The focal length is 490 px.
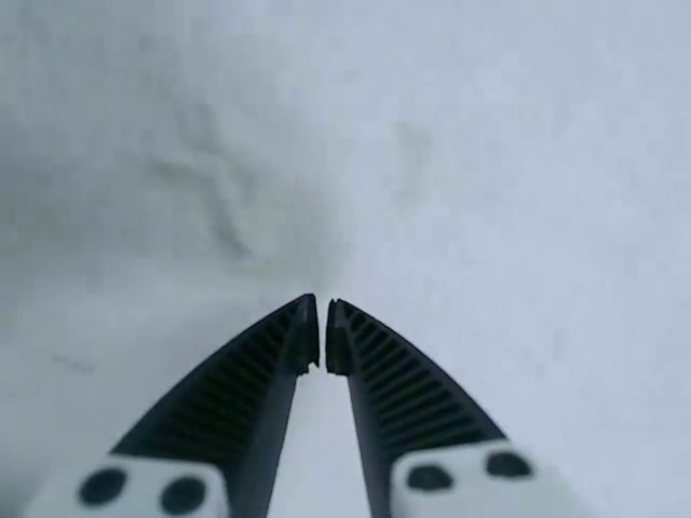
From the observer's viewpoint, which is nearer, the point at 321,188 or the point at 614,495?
the point at 321,188

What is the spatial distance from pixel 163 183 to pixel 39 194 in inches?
1.33

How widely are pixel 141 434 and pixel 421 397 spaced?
0.172 ft

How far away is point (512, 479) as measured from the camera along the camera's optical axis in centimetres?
7.8

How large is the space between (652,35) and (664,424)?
4.92 inches

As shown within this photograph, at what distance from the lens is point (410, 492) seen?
0.247 ft

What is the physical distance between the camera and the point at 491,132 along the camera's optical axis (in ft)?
0.431

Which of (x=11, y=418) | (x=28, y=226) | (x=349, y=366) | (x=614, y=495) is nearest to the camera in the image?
(x=349, y=366)

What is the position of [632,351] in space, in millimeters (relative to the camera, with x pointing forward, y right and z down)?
(157, 88, 30)

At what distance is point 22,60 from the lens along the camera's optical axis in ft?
0.391

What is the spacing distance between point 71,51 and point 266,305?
0.083 metres

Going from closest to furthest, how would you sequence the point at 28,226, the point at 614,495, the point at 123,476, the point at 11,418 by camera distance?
the point at 123,476, the point at 28,226, the point at 11,418, the point at 614,495

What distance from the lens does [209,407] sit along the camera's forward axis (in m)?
0.094

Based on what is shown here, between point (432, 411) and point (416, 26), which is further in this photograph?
point (416, 26)

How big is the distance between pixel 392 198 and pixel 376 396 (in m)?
0.060

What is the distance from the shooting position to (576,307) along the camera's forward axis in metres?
0.152

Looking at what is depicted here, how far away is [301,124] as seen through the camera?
12.9 cm

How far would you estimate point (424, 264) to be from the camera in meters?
0.145

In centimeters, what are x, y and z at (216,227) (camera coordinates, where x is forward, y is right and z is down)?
(13.7, -4.0, -0.9)

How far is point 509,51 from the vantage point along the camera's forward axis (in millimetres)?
124

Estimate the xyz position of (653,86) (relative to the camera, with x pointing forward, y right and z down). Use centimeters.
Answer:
(12.7, 7.7, -4.5)

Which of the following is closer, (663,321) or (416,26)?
(416,26)

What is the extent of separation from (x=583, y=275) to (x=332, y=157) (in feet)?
0.275
